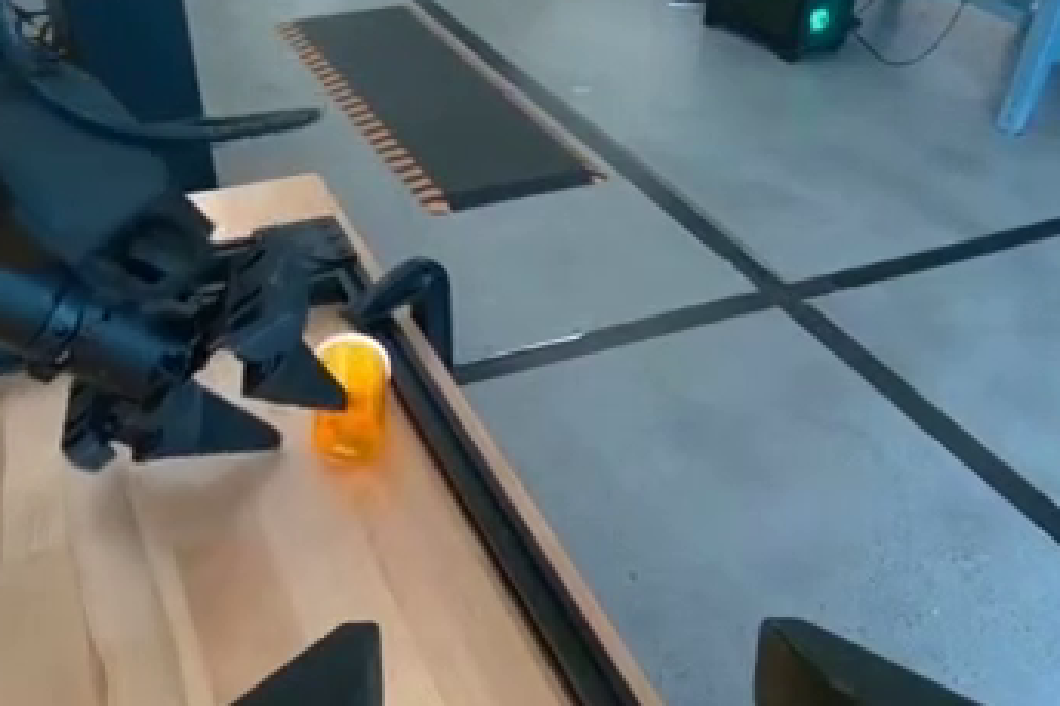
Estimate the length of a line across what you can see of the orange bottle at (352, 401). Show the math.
True size ≈ 7.2 cm
Edge pixels: (350, 461), (355, 335)
Apparent size = √((355 − 350)² + (461 − 335)²) = 126 px
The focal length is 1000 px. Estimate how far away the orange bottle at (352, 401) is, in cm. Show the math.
Depth = focal length × true size ÷ apparent size = 1000 × 7.2 ÷ 126 = 57.1 cm
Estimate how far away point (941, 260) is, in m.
2.299
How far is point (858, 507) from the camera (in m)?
1.677
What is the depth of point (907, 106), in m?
2.973
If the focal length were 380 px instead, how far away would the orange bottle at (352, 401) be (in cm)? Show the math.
Depth = focal length × true size ÷ apparent size = 380 × 7.2 ÷ 126 = 21.7 cm
